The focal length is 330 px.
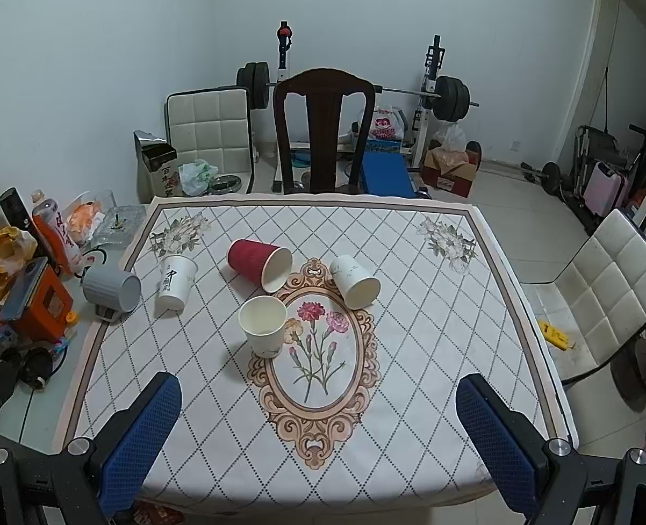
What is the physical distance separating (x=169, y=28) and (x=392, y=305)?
5.235 ft

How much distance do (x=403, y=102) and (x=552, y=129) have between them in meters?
1.57

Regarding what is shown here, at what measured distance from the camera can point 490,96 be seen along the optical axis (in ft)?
7.38

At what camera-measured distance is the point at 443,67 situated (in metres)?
2.10

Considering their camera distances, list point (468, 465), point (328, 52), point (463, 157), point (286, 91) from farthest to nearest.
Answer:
point (463, 157)
point (328, 52)
point (286, 91)
point (468, 465)

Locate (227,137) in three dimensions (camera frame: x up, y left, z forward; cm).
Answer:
(60.0, 45.4, 145.6)

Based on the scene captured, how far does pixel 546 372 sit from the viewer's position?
20.40 inches

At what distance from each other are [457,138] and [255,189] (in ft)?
4.92

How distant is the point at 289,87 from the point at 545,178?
2.69 metres

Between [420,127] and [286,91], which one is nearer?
[286,91]

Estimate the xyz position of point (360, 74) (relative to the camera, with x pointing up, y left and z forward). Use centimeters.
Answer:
(139.0, -27.9, 215.3)

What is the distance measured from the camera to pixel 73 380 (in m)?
0.46

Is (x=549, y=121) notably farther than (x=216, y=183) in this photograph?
Yes

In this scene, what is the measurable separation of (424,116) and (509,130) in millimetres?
993

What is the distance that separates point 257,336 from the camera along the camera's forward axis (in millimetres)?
471

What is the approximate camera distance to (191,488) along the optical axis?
367mm

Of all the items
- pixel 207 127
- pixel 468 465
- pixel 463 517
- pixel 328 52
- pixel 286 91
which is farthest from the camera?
pixel 328 52

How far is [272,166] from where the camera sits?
249.0cm

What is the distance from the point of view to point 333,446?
0.43 meters

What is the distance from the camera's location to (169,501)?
1.224 ft

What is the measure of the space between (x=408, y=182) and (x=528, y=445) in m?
2.03

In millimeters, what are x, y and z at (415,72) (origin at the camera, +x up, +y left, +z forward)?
(1449, -699, 2139)

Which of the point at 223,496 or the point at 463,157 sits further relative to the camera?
the point at 463,157
